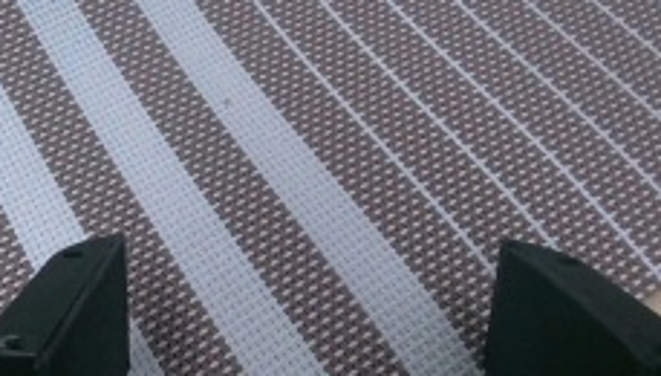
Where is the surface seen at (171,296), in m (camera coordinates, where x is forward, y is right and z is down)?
(0.107, -0.028, 0.019)

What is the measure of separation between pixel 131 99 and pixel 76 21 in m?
0.027

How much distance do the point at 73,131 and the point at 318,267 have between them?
5.8 centimetres

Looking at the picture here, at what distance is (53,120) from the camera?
12.6 cm

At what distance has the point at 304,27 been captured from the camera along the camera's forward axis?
0.476 feet

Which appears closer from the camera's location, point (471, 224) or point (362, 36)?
point (471, 224)

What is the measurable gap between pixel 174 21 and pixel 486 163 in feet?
0.246

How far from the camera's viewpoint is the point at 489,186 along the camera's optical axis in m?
0.128

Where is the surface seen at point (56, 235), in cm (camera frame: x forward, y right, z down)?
(10.0, -4.6, 0.8)

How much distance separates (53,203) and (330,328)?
5.3 centimetres

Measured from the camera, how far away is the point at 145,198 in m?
0.116

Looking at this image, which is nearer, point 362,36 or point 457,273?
point 457,273

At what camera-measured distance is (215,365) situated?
10.5 cm

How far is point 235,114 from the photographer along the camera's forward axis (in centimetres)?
13.1

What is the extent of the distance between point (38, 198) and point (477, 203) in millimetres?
82

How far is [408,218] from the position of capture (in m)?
0.123

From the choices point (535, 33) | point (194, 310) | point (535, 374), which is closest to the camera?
point (535, 374)

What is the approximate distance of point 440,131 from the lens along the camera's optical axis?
134 millimetres

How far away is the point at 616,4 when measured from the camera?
157 millimetres

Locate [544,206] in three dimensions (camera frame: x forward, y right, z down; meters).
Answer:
(0.127, 0.040, 0.004)

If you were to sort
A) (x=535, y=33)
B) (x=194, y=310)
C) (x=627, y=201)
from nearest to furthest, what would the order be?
(x=194, y=310), (x=627, y=201), (x=535, y=33)

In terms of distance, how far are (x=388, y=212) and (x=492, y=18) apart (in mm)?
57
